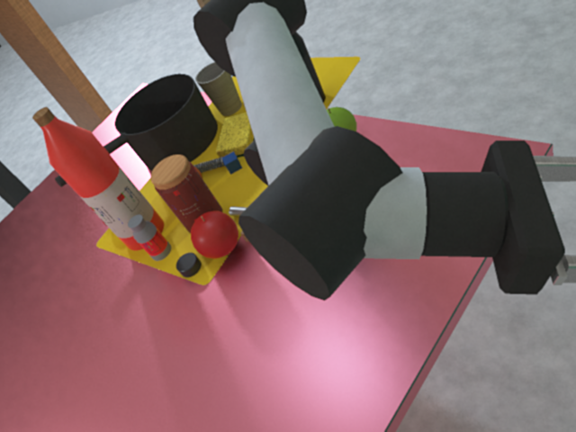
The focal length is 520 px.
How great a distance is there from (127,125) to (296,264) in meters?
0.91

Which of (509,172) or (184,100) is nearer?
(509,172)

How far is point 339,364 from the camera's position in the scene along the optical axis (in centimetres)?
69.4

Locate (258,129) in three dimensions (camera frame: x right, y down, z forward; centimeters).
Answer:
(-2.6, -7.6, 45.8)

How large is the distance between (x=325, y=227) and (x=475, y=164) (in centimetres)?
54.9

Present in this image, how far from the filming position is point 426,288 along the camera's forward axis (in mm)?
723

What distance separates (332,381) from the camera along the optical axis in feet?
2.24

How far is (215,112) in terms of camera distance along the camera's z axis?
1.22m

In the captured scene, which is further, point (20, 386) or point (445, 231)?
point (20, 386)

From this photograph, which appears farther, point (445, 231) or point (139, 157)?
point (139, 157)

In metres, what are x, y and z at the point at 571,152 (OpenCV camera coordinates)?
(0.800, -0.180, 1.547)

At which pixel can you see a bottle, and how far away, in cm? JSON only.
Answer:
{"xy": [149, 238], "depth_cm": 91.4}

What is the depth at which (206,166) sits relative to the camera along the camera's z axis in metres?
1.06

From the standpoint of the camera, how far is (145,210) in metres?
0.96

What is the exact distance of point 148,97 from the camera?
120.3cm

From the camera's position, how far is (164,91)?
120.6 centimetres

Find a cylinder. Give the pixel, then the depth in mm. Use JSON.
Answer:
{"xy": [188, 265], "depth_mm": 889}

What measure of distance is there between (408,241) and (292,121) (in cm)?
13.6

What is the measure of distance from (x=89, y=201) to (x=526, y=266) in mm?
741

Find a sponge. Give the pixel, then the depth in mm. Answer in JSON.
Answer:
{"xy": [235, 136], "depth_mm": 1073}
